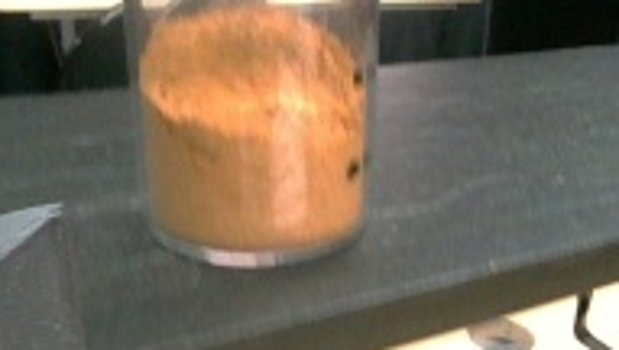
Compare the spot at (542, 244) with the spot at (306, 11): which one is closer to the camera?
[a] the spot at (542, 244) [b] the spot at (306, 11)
[b] the spot at (306, 11)
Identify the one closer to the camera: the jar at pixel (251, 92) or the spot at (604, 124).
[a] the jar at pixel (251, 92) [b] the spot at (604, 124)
[a] the jar at pixel (251, 92)
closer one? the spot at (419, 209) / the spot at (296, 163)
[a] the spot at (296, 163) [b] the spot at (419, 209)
[a] the spot at (296, 163)
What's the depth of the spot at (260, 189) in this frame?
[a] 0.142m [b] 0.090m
[a] 0.142m
